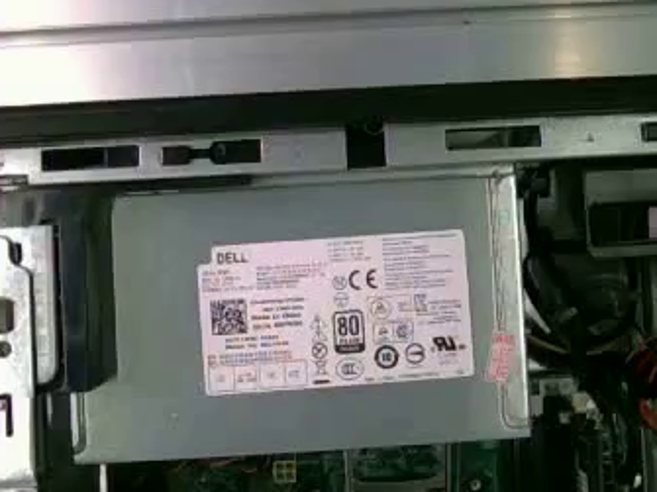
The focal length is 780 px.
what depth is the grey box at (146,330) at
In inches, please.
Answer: Roughly 8.7 in from the viewpoint.
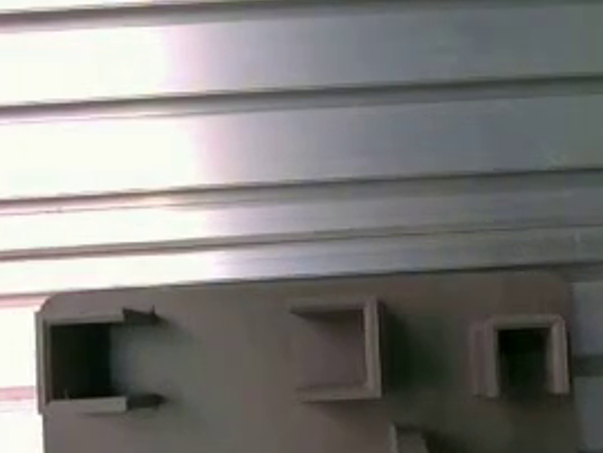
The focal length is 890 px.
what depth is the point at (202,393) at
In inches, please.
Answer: Roughly 14.5 in from the viewpoint.
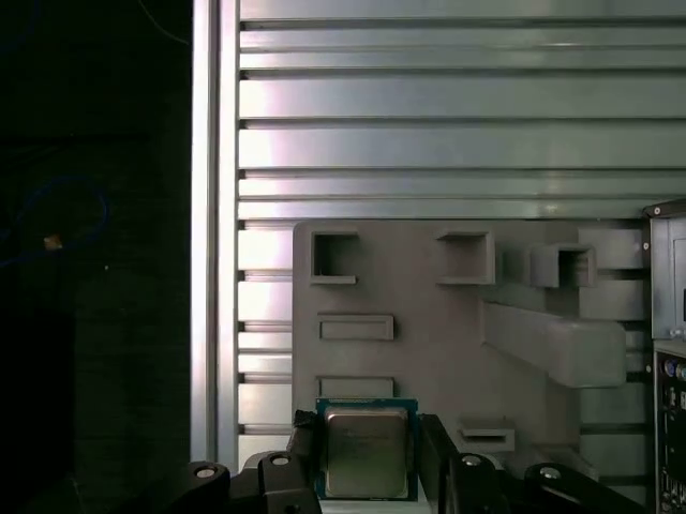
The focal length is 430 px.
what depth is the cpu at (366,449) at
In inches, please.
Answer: Roughly 5.7 in from the viewpoint.
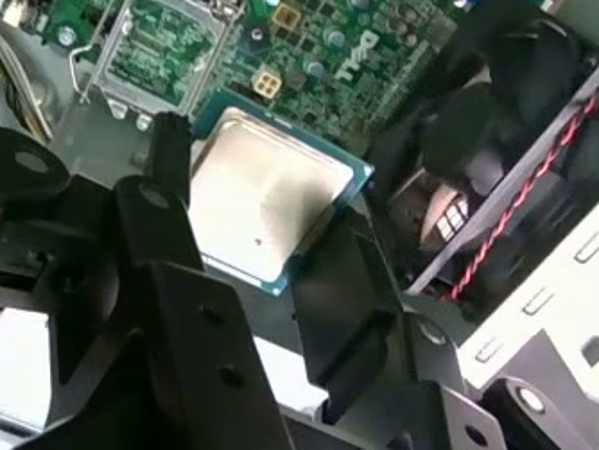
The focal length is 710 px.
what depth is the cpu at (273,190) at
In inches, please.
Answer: Roughly 5.8 in from the viewpoint.
